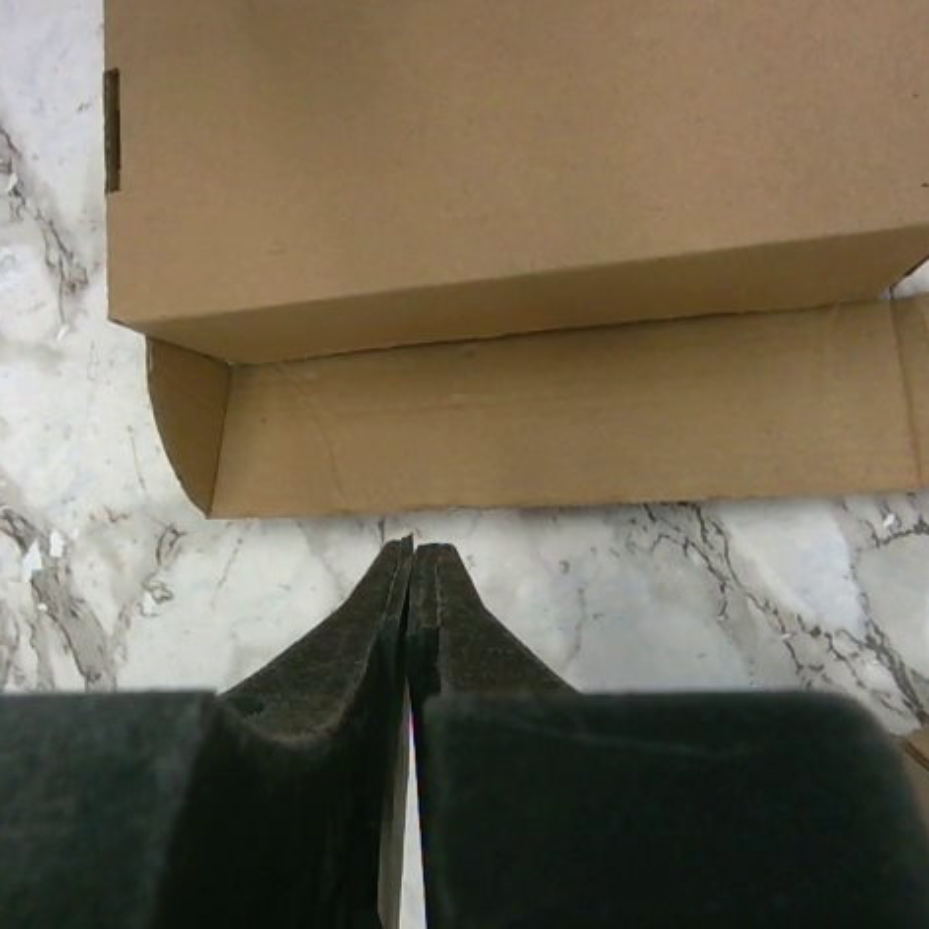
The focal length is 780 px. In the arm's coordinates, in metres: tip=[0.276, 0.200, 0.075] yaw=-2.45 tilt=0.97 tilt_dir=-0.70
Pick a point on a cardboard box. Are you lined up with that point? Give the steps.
Cardboard box: pixel (355, 166)
Going straight down, the gripper lands at: (478, 541)
Error right in the picture ≈ -0.015 m
Error up in the picture ≈ 0.082 m
Picture right, in the arm's axes = (cos(yaw), sin(yaw)) = (cos(-2.45), sin(-2.45)) = (-0.770, -0.638)
Picture up, in the arm's axes = (-sin(yaw), cos(yaw)) = (0.638, -0.770)
Move = error right × picture right + error up × picture up = -0.015 × (-0.770, -0.638) + 0.082 × (0.638, -0.770) = (0.064, -0.054) m
New position = tip + move = (0.276, 0.200) + (0.064, -0.054) = (0.340, 0.146) m
Distance to move = √(0.064² + (-0.054)²) = 0.084 m
Lined up (within 0.02 m)? 0.084 ≥ 0.02, so no
